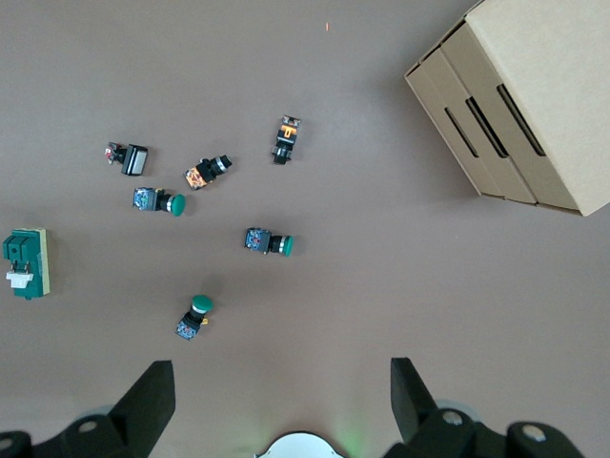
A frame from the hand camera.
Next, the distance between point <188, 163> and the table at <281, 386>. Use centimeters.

44.8 centimeters.

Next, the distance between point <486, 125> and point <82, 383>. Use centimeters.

82.5 centimeters.

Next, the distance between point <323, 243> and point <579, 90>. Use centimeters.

41.1 centimeters.

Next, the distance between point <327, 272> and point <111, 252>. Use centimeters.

39.1 centimeters.

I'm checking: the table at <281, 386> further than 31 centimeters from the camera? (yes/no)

Yes.

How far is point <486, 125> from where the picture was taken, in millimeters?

455 millimeters.

